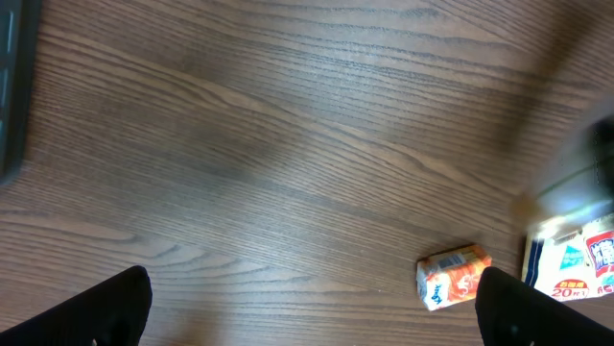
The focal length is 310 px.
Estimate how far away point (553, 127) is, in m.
0.314
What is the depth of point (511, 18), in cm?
27.6
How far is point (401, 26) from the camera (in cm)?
26.8
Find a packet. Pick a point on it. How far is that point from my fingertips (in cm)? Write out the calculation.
Where the fingertips would meet: pixel (304, 284), depth ≈ 9.5 cm
Packet: pixel (448, 274), depth ≈ 32.2 cm
Forward = object depth − fingertip depth = 32.2 − 9.5 = 22.7 cm
Right of the fingertips ≈ 14.7 cm
Down from the fingertips ≈ 7.1 cm
Total distance = √(forward² + right² + down²) = √(22.7² + 14.7² + 7.1²) = 28.0 cm
